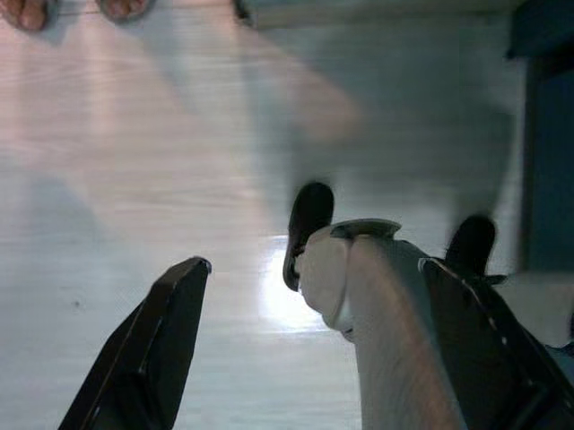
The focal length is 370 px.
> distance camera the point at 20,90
Roughly 57.0 cm from the viewpoint.
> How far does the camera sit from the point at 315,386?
65.2 cm, roughly.
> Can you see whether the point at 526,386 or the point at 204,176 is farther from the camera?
I'd go with the point at 204,176.
